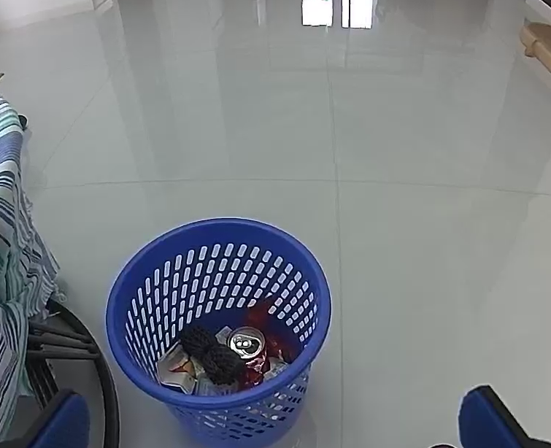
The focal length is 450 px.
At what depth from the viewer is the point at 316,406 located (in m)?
0.65

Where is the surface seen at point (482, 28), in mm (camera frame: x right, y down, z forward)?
(953, -932, 1795)

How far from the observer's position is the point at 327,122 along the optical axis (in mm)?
1200

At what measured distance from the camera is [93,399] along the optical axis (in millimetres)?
652

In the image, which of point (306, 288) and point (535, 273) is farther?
point (535, 273)

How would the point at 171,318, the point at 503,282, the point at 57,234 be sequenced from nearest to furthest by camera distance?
the point at 171,318 → the point at 503,282 → the point at 57,234

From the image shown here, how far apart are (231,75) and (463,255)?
0.97 metres

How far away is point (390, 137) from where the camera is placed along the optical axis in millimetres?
1142

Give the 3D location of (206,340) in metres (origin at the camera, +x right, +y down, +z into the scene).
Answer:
(-0.101, 0.169, 0.635)

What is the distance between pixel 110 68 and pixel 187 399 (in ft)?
5.02

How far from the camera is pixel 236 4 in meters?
2.06

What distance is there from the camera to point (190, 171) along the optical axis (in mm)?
1076

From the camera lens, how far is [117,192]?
40.99 inches

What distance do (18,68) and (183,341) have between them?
1.81 meters

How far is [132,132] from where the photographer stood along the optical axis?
1.24 meters

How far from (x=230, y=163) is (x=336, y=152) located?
263 mm

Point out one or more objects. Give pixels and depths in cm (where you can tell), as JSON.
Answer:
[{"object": "drink can", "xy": [247, 341], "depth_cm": 63.1}, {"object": "black mesh wad", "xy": [210, 352]}, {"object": "blue perforated waste basket", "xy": [141, 287], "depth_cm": 54.6}]
